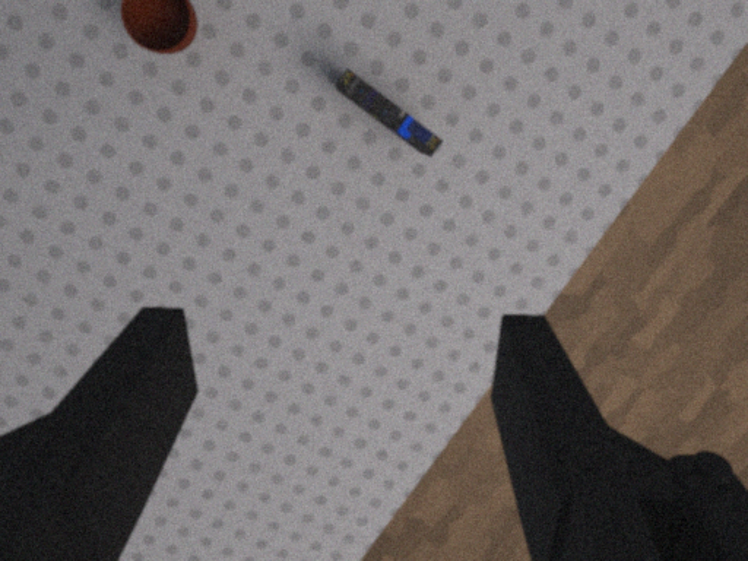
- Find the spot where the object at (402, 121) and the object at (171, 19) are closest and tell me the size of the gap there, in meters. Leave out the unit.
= 0.100
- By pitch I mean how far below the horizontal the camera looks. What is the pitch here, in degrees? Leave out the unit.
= 73
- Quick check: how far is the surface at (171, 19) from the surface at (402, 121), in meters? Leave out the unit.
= 0.183
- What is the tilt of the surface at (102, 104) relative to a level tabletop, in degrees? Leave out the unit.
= 0
